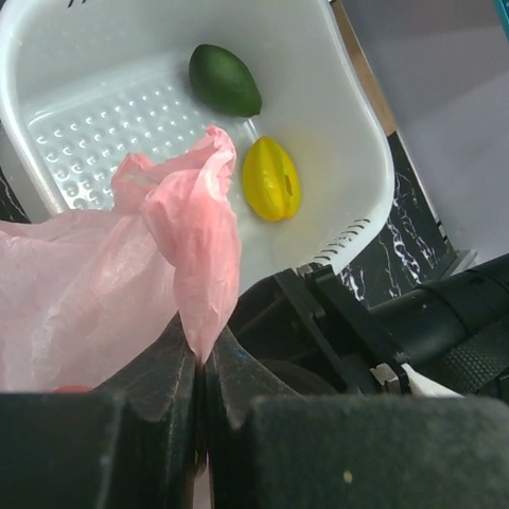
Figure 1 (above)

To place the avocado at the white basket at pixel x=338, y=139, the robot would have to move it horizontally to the right in the image.
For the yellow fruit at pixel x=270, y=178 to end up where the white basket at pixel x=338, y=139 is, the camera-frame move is 70 millimeters right, 38 millimeters up and 24 millimeters back.
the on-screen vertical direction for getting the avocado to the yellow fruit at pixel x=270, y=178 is down
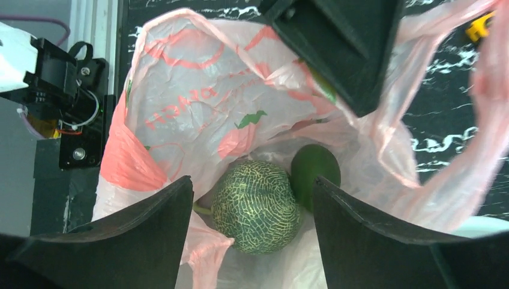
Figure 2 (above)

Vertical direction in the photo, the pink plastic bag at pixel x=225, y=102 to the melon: down.
